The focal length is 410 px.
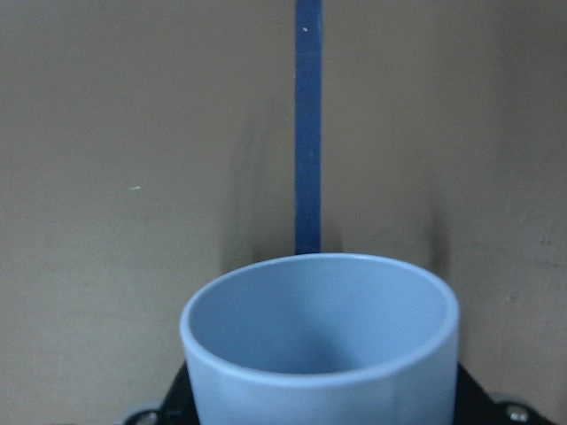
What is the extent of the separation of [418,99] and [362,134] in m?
0.025

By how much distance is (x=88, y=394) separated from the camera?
16.8cm

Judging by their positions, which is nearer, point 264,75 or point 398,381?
point 398,381

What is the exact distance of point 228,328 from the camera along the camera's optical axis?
137mm

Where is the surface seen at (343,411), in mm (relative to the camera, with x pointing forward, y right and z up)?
(92, 13, -44)

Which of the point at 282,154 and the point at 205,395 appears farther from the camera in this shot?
the point at 282,154

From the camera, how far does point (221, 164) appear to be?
158mm

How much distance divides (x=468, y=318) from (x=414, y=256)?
0.034 metres

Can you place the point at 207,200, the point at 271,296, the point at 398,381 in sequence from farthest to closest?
1. the point at 207,200
2. the point at 271,296
3. the point at 398,381

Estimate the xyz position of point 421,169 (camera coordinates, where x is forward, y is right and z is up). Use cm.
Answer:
(15.9, 5.3, 1.7)

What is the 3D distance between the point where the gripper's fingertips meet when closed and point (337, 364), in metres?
0.024

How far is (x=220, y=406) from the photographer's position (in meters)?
0.103

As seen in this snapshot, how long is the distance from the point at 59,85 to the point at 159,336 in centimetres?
10.4

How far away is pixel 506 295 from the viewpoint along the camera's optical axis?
0.540 feet

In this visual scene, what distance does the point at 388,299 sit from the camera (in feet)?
0.441

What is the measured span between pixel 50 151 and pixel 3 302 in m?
0.064

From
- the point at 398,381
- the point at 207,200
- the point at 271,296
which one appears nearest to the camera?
the point at 398,381

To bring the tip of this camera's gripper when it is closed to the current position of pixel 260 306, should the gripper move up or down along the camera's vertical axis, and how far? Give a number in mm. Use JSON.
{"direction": "up", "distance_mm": 26}

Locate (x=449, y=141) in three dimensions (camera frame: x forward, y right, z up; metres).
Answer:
(0.158, 0.063, 0.028)

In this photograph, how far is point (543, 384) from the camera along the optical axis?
6.64 inches

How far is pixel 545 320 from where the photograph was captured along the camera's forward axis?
0.544 ft

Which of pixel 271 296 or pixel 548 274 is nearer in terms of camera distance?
pixel 271 296

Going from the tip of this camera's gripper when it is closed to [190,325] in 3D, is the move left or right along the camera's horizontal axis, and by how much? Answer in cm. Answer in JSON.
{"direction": "left", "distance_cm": 4.4}

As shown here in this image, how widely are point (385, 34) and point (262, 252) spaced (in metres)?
0.095

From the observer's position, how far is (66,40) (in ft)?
0.500

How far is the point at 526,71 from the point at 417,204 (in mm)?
64

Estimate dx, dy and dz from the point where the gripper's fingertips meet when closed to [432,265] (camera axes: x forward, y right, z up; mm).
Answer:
(2, 46, 37)
